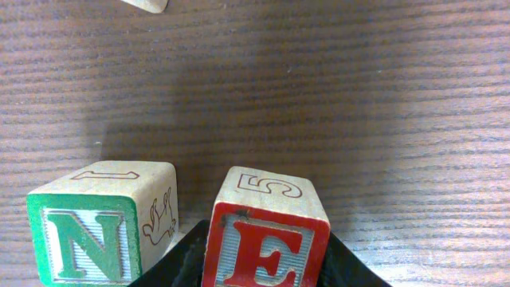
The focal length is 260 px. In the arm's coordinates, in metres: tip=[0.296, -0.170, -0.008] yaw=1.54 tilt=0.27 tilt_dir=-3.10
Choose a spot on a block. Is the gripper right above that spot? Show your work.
Block: at (103, 216)
Where the gripper would land: (254, 235)
Gap right in the picture ≈ -0.039 m
Gap up in the picture ≈ 0.020 m
Picture right, in the arm's axes = (cos(yaw), sin(yaw)) = (cos(1.54), sin(1.54)) = (0.031, 1.000)
Picture up, in the arm's axes = (-sin(yaw), cos(yaw)) = (-1.000, 0.031)
Move = gap right × picture right + gap up × picture up = -0.039 × (0.031, 1.000) + 0.020 × (-1.000, 0.031) = (-0.021, -0.038) m
Goal = tip + move = (0.296, -0.170) + (-0.021, -0.038) = (0.275, -0.208) m
Distance to move = √((-0.021)² + (-0.038)²) = 0.043 m
Lined up (within 0.02 m)? 0.043 ≥ 0.02, so no
